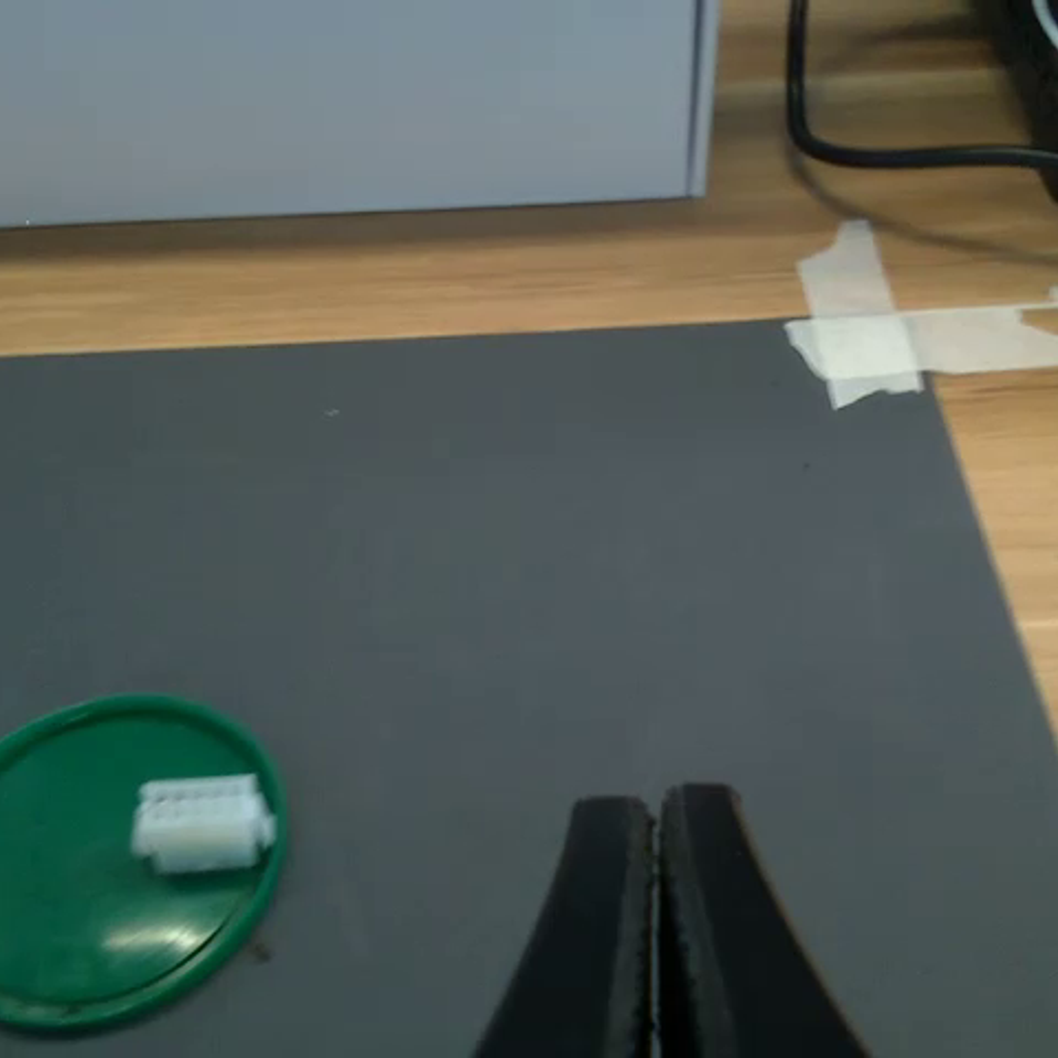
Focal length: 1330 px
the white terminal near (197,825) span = 3 cm.
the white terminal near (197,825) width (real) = 2 cm.
